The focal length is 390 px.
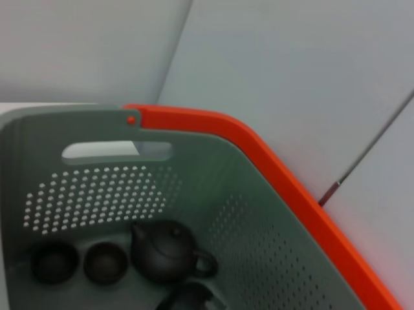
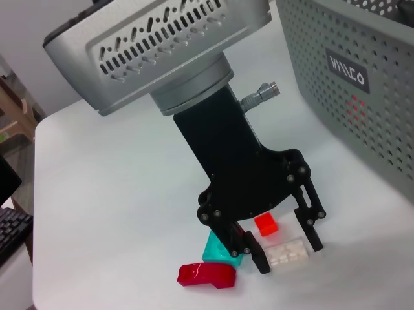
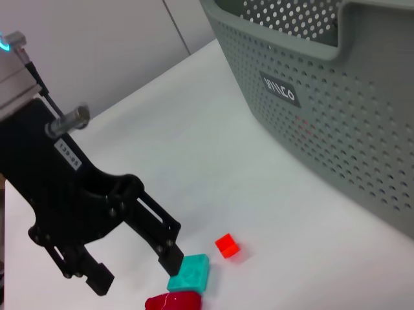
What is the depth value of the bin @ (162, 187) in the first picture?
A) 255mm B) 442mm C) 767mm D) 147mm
B
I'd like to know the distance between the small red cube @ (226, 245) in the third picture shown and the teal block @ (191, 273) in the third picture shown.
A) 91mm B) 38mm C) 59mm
B
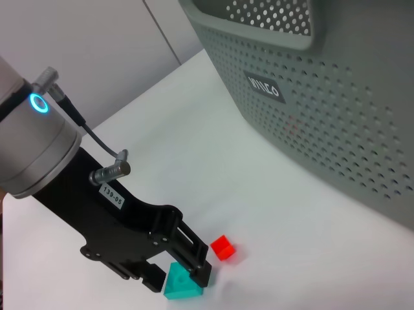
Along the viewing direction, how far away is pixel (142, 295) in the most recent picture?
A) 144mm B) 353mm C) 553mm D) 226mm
B
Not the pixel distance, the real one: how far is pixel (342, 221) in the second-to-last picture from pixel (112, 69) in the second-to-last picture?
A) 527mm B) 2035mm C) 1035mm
A
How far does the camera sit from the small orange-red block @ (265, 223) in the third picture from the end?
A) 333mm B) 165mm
A
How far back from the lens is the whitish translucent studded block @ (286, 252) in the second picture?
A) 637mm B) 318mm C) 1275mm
B
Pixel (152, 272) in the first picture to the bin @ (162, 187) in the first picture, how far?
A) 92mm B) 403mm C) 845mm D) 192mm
A
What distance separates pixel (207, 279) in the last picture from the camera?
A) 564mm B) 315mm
B
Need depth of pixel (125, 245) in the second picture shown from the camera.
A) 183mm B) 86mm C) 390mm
C
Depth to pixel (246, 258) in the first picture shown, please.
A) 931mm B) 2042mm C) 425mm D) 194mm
C
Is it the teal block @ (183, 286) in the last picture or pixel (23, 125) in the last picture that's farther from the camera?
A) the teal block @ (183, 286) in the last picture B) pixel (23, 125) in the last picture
A
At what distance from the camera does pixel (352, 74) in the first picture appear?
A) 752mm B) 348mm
B
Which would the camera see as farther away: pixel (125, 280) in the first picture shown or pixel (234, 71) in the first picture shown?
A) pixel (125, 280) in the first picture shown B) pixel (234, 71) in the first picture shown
B
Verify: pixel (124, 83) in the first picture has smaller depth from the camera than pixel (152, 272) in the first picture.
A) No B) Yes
A
